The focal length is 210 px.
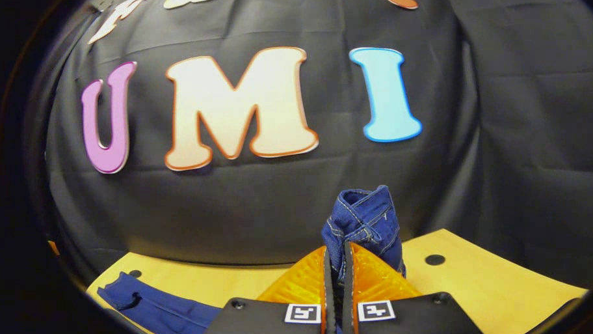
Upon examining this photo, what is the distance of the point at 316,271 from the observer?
10.7 centimetres

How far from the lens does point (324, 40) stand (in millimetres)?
388

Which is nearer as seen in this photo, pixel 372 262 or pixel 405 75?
pixel 372 262

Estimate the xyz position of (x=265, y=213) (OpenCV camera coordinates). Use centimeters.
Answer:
(-6.8, 11.2, 42.9)

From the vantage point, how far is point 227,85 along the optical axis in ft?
1.259

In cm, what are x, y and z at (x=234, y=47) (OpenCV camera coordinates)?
(-15.3, -29.0, 37.4)

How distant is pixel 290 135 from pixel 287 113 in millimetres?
49

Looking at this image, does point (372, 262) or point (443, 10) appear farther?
point (443, 10)

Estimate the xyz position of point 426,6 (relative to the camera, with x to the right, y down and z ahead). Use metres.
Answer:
(0.401, -0.624, 0.389)

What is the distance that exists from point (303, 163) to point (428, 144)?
0.321 m

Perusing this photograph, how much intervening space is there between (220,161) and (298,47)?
12.52 inches

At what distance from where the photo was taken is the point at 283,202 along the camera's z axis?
0.429 metres

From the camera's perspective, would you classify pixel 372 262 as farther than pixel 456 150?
No

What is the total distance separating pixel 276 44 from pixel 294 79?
10.7cm

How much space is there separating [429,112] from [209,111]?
0.521 m

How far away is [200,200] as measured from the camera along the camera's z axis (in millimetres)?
416

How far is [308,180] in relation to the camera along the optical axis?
0.426 meters

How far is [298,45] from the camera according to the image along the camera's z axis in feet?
1.262

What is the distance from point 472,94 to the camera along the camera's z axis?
0.424 m

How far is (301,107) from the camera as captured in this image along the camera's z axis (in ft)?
1.323

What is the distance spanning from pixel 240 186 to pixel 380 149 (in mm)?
315
